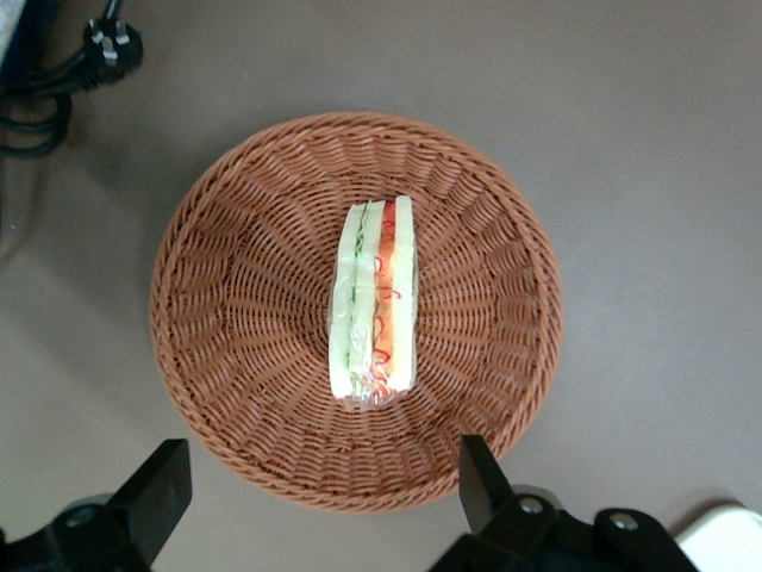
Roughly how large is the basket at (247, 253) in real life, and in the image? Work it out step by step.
Actual size ≈ 28.8 cm
Edges: (150, 312), (560, 312)
Size in the image = 560 − 150 = 410 px
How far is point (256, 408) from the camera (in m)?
0.376
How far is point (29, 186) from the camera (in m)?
0.364
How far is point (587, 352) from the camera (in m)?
0.385
